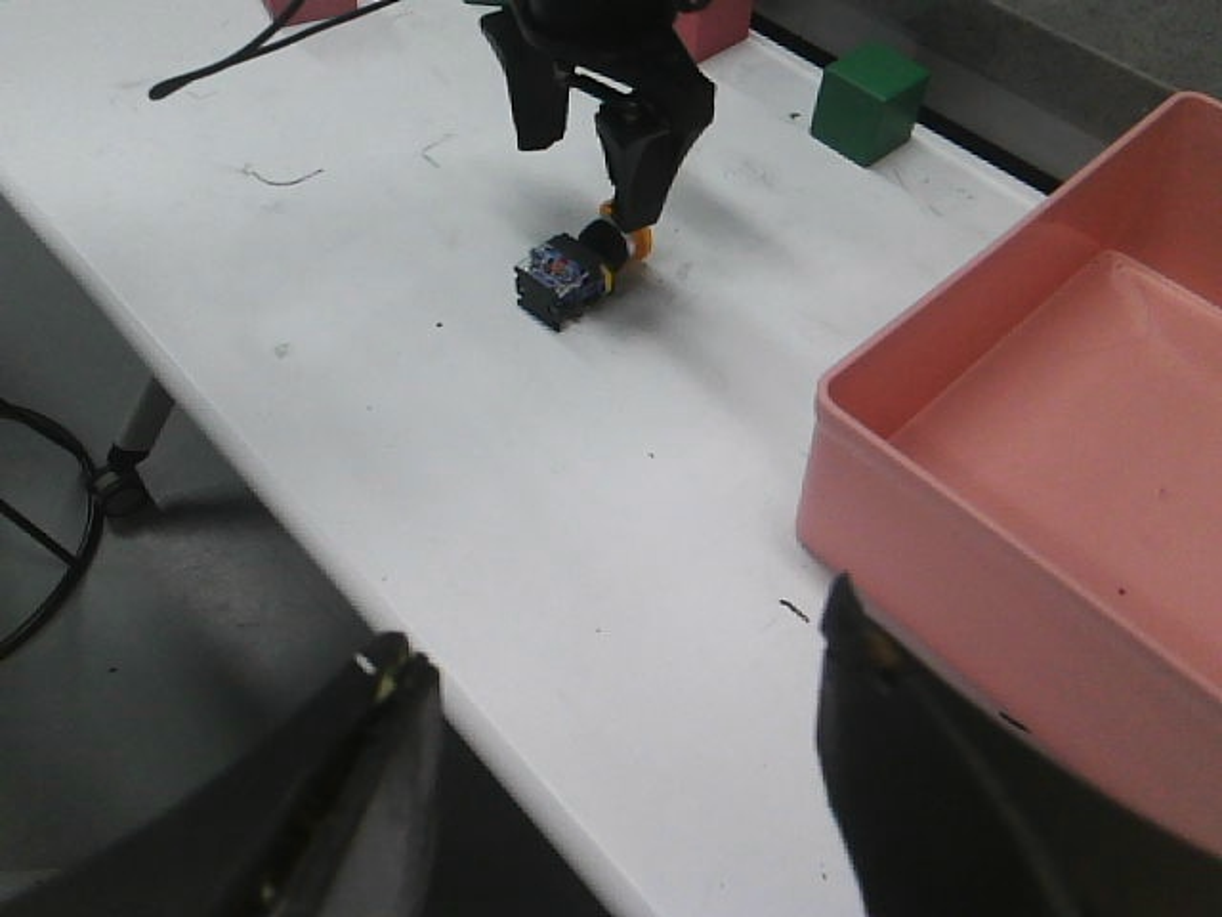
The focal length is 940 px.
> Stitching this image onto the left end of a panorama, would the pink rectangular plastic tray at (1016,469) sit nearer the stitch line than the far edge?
yes
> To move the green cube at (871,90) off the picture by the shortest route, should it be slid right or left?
right
